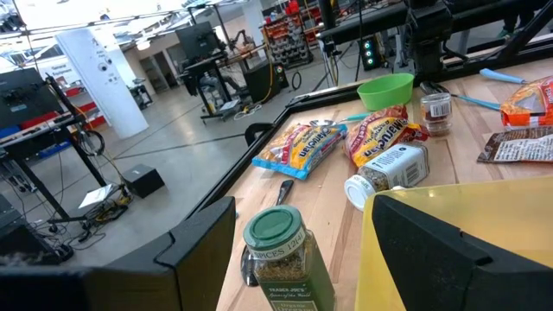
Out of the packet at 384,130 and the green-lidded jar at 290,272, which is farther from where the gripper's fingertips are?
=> packet
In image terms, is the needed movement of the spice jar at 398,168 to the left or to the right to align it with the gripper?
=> left
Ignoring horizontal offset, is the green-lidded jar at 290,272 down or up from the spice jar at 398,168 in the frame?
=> down
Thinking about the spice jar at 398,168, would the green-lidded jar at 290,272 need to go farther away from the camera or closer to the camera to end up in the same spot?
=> farther
